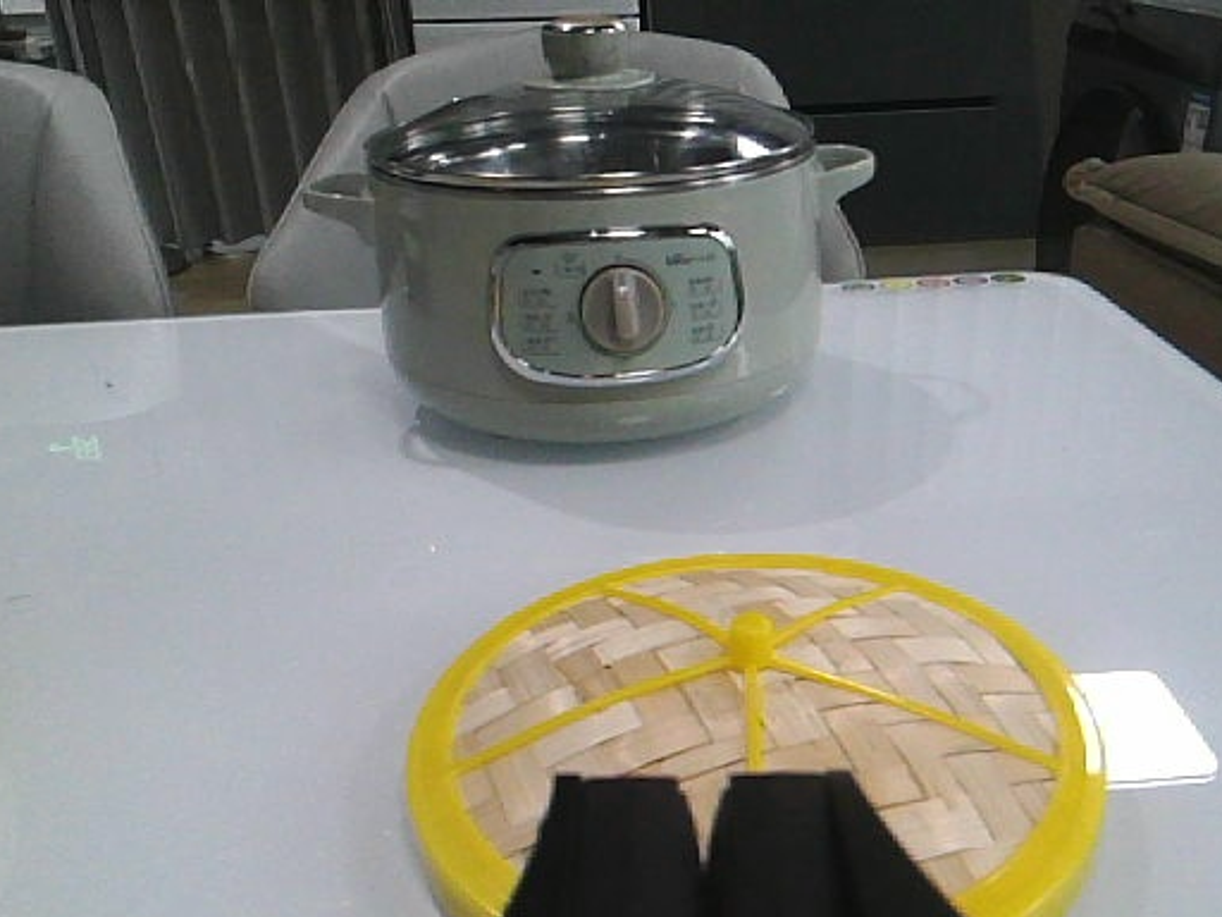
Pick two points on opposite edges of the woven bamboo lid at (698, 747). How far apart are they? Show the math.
Physical size ≈ 21.4 cm
Edge pixels: (414, 739), (1099, 760)
Size in the image = √((1099 − 414)² + (760 − 739)²) = 685 px
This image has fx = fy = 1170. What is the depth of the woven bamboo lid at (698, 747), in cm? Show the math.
Depth = focal length × physical size ÷ size in the image = 1170 × 21.4 ÷ 685 = 36.6 cm
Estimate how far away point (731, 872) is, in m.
0.099
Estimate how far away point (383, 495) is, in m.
0.584
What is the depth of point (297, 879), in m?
0.354
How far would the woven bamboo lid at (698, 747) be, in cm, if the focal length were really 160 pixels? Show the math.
Depth = focal length × physical size ÷ size in the image = 160 × 21.4 ÷ 685 = 5.0 cm
